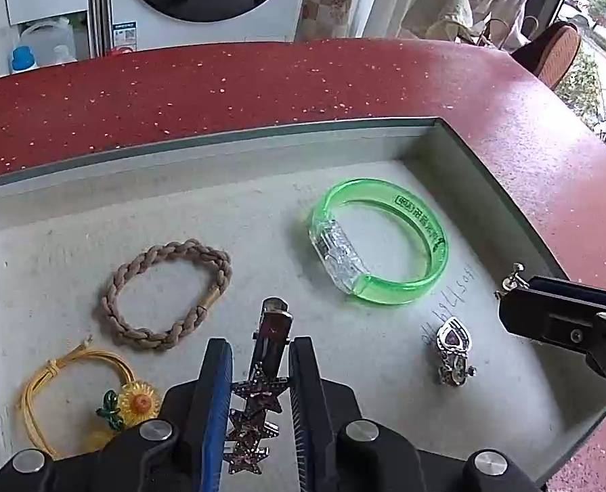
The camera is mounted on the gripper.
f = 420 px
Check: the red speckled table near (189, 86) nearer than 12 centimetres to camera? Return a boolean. false
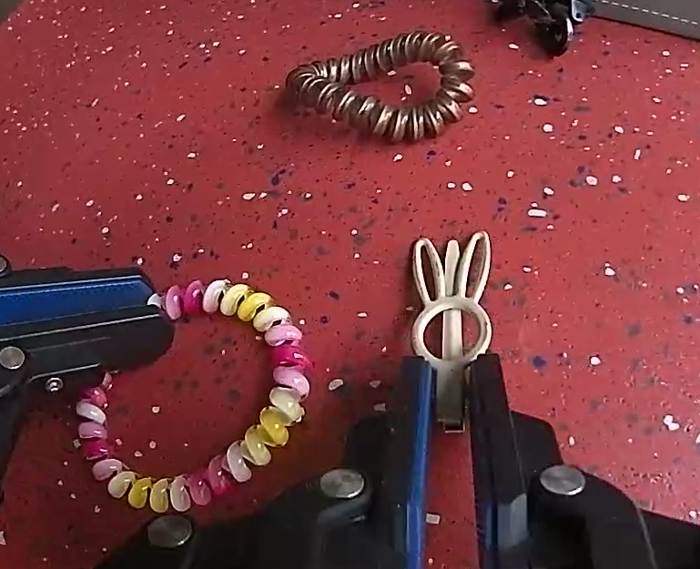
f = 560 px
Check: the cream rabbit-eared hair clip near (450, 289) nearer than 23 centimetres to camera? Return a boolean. true
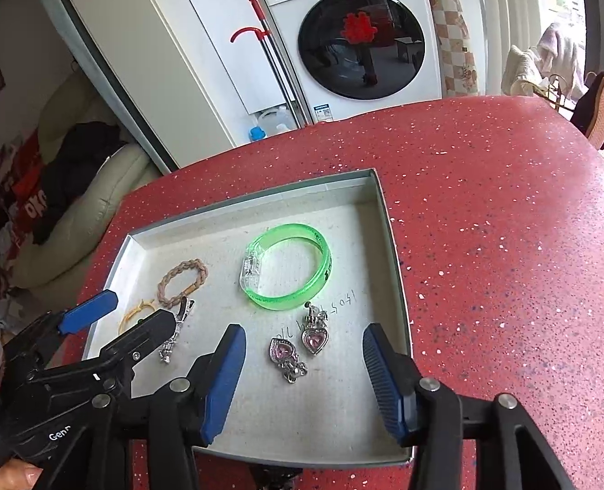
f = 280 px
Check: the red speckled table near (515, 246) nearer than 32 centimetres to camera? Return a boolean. true
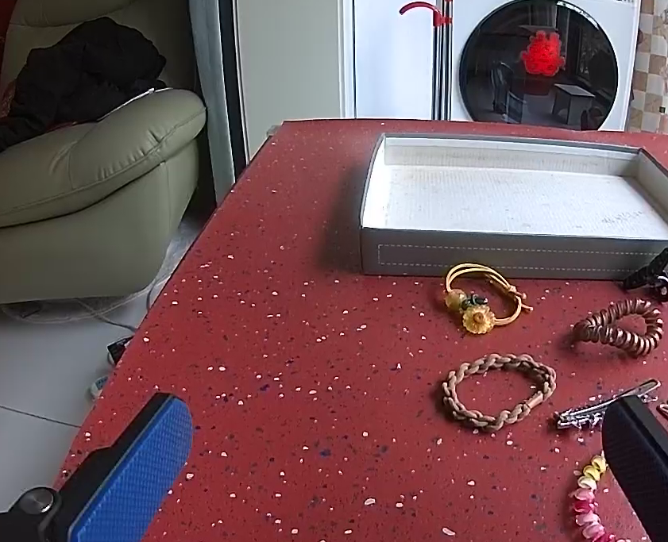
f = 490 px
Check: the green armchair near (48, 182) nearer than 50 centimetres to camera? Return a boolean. false
